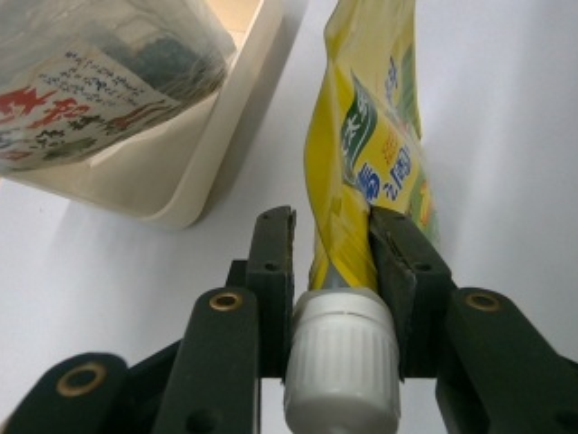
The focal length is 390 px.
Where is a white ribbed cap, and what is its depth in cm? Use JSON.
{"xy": [344, 360], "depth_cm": 7.2}
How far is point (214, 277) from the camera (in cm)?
28.1
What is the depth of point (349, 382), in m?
0.069
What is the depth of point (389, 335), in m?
0.078
